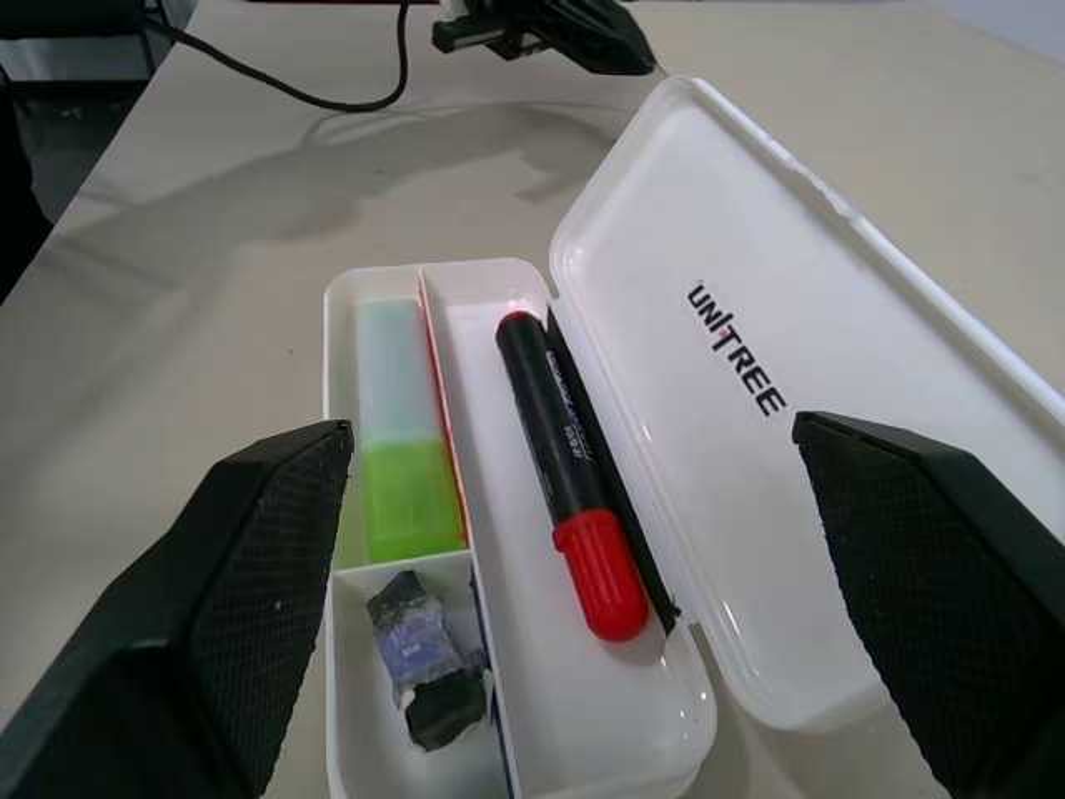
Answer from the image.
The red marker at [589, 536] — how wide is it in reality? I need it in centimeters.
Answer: It measures about 1.7 centimetres.
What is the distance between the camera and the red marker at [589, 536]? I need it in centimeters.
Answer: 18.0 centimetres.
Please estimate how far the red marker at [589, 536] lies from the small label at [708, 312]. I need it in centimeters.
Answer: 7.4 centimetres
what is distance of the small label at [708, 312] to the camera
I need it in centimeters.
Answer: The small label at [708, 312] sits about 19.3 centimetres away.
